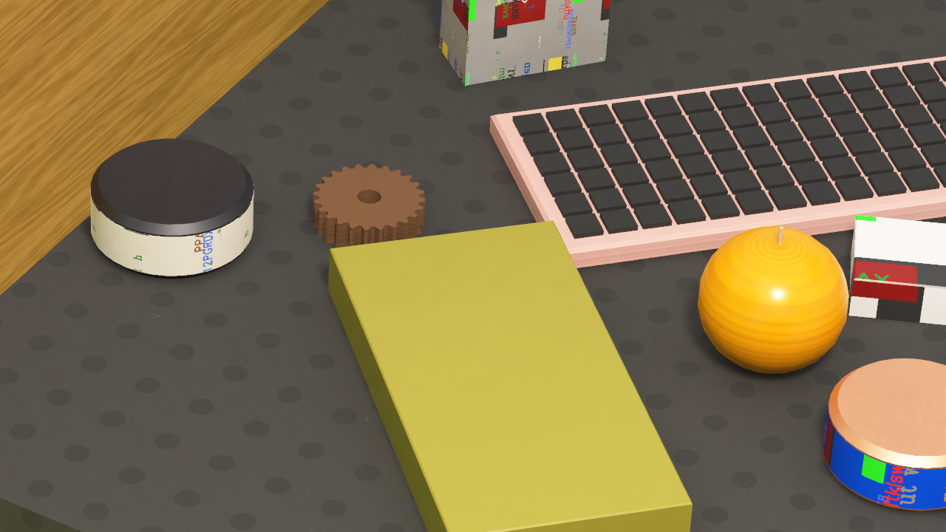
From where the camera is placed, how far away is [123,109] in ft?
8.91

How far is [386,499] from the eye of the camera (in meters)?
2.01

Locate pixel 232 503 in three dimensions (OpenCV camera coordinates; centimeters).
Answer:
(-11.7, 11.5, 200.1)

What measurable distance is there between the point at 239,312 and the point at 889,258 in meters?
0.34

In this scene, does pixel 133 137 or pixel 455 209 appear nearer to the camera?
pixel 455 209

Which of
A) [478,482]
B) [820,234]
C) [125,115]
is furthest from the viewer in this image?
[125,115]

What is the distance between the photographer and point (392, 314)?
208.3 cm

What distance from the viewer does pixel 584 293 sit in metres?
2.10

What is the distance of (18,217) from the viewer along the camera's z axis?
2.63m

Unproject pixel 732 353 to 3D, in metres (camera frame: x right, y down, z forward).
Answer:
(0.131, 0.044, 2.080)

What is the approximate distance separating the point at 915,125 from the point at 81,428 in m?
0.51

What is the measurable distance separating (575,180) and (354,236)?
0.13 meters

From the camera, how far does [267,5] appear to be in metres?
2.86

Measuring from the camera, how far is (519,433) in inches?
79.20

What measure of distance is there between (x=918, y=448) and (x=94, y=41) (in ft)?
2.70

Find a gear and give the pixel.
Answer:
[367, 206]

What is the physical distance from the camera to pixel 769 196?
220.4 centimetres
